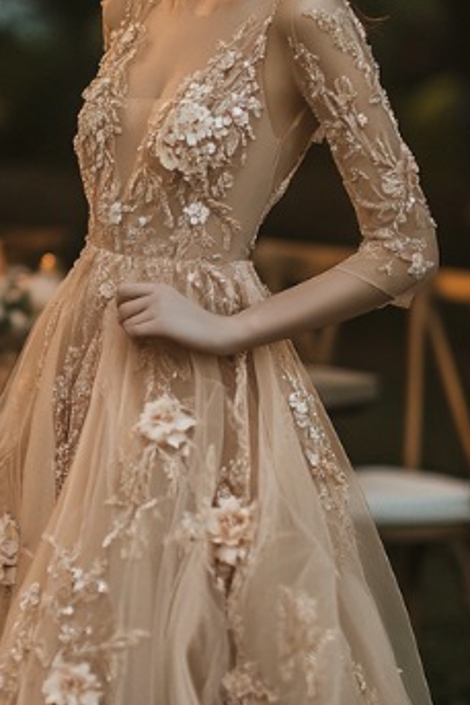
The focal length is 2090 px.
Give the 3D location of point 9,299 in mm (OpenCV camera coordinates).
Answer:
(-500, -118, 4621)

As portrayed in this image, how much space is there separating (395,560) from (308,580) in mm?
3024

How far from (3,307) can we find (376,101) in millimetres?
1939

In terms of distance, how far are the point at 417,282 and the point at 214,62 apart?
404mm

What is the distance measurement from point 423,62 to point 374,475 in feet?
50.6

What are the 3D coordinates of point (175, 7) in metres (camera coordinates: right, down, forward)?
(-0.08, -0.49, 2.95)

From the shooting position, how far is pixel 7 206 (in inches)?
680

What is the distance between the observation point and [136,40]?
2.97 meters

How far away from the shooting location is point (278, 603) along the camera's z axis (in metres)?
2.68

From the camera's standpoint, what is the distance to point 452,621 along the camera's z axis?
6.28 m

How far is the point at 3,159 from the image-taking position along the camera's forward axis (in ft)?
65.0

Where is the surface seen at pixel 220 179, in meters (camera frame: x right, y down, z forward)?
(-0.02, -0.23, 2.83)

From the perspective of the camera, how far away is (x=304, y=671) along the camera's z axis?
104 inches

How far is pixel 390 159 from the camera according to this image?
2.79 metres

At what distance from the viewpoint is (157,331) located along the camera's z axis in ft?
8.98

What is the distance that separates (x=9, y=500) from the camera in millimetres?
2905

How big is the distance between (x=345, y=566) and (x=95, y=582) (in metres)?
0.36

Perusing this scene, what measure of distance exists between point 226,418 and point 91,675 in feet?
1.33
